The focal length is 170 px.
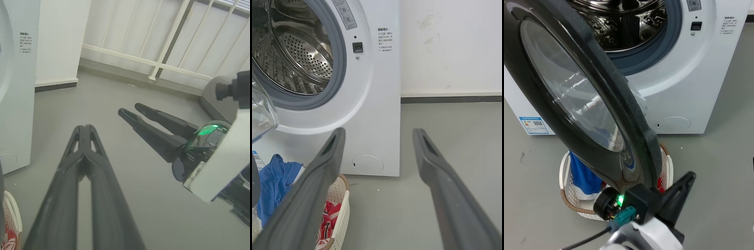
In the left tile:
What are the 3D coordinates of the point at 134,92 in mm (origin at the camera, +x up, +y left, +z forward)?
(302, -86, 1655)

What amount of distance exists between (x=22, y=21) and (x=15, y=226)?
475mm

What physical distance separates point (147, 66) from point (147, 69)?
2.3 centimetres

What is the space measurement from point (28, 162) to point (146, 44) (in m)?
1.61

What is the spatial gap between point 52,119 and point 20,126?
46.3cm

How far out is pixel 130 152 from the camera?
37.76 inches

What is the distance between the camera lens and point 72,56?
3.927ft

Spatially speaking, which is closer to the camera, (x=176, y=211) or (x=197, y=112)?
(x=176, y=211)

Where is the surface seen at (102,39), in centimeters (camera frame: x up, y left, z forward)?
(89.4, 23.2, 176.0)

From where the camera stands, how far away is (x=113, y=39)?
176.1cm

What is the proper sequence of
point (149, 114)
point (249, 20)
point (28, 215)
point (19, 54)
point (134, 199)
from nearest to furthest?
point (149, 114), point (19, 54), point (28, 215), point (134, 199), point (249, 20)

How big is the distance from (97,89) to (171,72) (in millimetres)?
903

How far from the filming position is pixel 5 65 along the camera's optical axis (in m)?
0.36

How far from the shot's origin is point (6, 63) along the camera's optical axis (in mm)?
362

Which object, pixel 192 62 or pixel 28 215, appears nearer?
pixel 28 215

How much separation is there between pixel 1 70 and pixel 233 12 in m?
1.83

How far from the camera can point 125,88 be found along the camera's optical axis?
167.3 cm

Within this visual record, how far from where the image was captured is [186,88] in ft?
6.48

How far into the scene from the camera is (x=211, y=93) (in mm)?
1711

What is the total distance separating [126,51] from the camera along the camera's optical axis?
1831mm

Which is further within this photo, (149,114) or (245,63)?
(245,63)

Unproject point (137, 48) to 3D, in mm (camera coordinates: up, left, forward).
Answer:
(794, -130, 1813)

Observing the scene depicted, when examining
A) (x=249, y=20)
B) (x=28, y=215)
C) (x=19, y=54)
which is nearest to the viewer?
(x=19, y=54)
